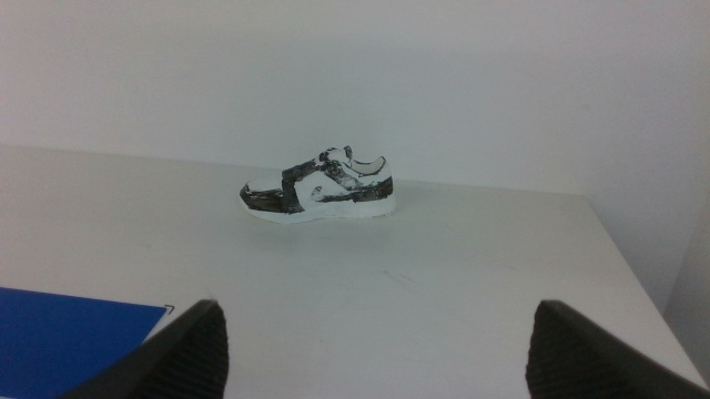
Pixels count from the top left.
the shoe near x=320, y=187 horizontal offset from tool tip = left: 4.3 centimetres
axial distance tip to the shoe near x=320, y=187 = 39.7 centimetres
